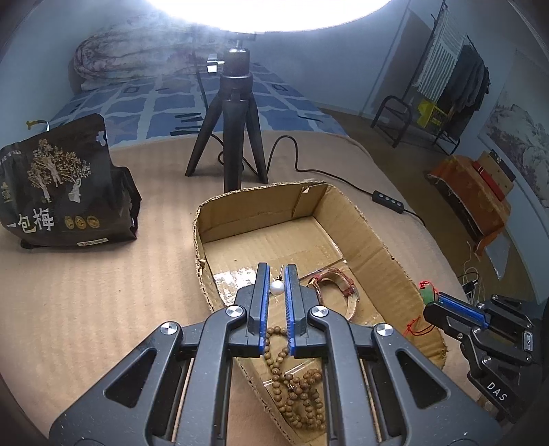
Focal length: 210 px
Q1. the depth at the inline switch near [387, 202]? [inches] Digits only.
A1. 14

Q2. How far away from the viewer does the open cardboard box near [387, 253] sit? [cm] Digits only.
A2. 20

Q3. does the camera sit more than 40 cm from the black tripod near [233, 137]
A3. No

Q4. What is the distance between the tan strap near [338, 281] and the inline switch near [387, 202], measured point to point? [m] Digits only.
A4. 0.21

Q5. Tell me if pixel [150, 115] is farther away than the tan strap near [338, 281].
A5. Yes

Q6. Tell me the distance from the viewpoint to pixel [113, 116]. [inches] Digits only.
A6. 15

